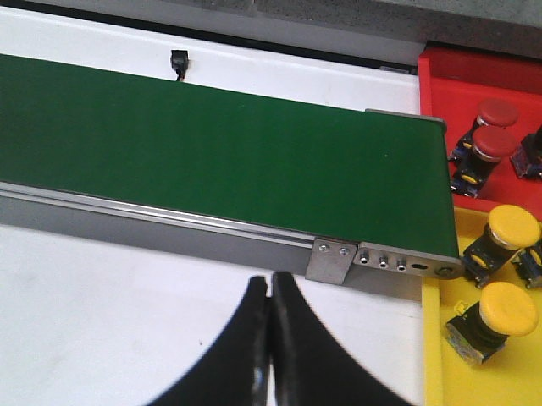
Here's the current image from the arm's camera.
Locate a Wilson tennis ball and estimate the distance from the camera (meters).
I can't find the Wilson tennis ball in this picture.
Say whether point x=172, y=156 is located less than 0.2 m from the camera that shot this. Write 1 for yes and 0 for no.
0
Is the red tray out past 0.2 m from the camera? Write 1 for yes and 0 for no.
1
How long would a straight line from point x=238, y=277 to point x=327, y=166 be?
0.125 m
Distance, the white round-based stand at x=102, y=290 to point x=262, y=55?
There isn't a white round-based stand in this view.
